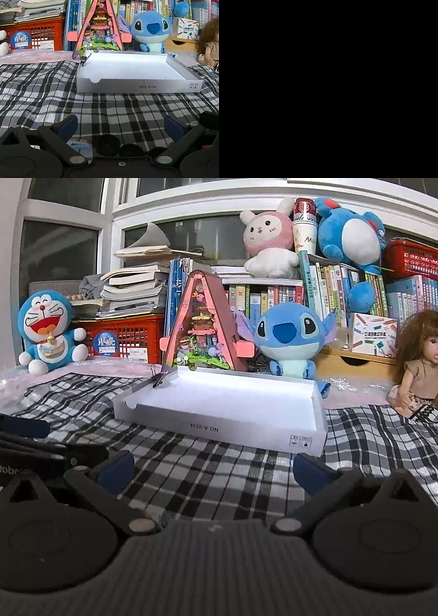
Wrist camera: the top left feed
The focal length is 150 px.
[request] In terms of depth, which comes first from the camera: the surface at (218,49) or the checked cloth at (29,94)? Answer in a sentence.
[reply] That's the checked cloth at (29,94).
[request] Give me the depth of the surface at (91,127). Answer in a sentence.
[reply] The camera is 224 mm from the surface at (91,127).
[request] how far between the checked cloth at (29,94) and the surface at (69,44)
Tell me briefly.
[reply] Around 346 mm.
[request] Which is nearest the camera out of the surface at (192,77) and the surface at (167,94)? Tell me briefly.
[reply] The surface at (167,94), I think.
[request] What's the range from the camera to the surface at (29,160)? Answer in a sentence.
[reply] The camera is 56 mm from the surface at (29,160).
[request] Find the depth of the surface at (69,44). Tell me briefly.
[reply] 577 mm or so.
